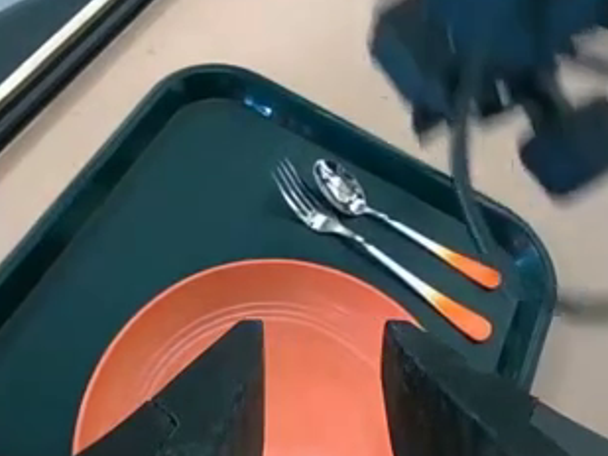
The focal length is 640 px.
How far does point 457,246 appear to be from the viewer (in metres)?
0.52

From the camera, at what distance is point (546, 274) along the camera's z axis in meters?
0.50

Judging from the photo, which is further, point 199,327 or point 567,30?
point 199,327

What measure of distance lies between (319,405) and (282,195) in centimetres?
17.3

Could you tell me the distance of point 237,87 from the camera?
554 millimetres

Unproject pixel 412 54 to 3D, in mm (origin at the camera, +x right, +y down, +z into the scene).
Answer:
(50, -81, 301)

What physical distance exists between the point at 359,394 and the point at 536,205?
260 mm

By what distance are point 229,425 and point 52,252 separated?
423 millimetres

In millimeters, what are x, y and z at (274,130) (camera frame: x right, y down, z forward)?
(-26, -84, 554)

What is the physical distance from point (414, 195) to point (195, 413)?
0.48 meters

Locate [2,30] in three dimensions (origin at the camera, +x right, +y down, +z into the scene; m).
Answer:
(-0.462, -0.303, 0.950)

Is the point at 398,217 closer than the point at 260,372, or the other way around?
the point at 260,372

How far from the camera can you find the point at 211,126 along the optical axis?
0.54m

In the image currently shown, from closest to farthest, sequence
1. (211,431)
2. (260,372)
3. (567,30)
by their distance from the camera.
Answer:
(211,431), (260,372), (567,30)

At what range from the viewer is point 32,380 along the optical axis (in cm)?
41.3

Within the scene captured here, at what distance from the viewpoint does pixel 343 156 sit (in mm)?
546

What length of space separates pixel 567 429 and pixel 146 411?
1.79 inches

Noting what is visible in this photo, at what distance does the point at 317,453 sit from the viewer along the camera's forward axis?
424 mm

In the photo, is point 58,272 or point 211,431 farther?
point 58,272

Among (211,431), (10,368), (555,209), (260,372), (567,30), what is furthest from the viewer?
(555,209)

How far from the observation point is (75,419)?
406mm

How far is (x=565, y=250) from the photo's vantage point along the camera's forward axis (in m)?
0.56

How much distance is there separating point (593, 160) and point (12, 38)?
2.912ft
